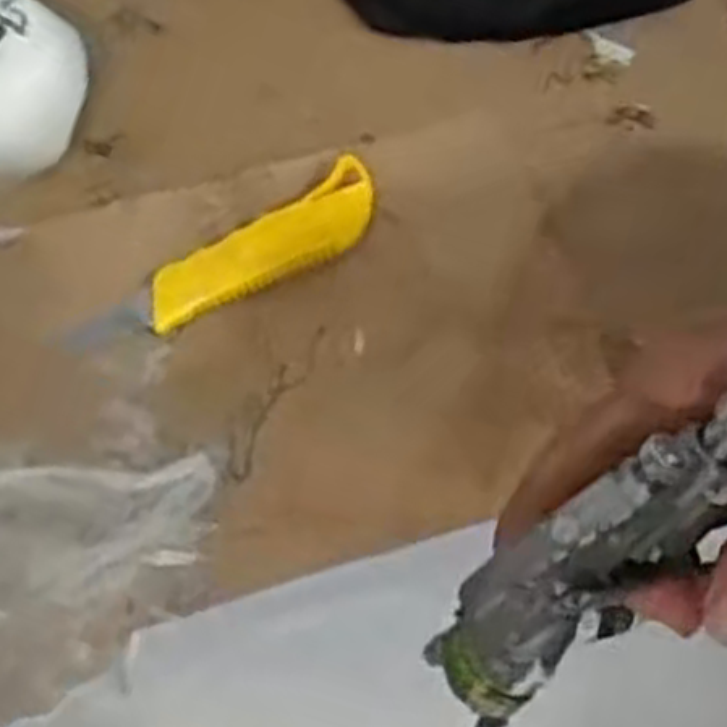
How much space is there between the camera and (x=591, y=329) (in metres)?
0.623

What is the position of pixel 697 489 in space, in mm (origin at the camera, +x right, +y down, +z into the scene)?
(87, 32, 324)

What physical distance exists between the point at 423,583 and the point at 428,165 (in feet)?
0.731

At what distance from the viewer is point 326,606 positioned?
0.579m

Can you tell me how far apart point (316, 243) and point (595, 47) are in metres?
0.213

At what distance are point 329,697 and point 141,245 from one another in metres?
0.241

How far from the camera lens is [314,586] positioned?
58.1 cm

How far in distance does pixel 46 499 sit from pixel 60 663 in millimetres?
75

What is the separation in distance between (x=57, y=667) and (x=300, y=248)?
0.224 meters

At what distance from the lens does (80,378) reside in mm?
609

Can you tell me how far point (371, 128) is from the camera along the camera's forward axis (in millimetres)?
673

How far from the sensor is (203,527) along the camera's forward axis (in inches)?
23.10

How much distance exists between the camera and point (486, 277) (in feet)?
2.063

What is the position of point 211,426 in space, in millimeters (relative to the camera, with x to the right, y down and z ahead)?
(-75, 30, 604)

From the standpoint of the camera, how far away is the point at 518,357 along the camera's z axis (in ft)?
2.023

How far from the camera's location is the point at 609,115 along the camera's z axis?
0.670 meters

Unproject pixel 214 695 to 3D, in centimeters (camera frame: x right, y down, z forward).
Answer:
(-6.7, 14.7, 57.1)
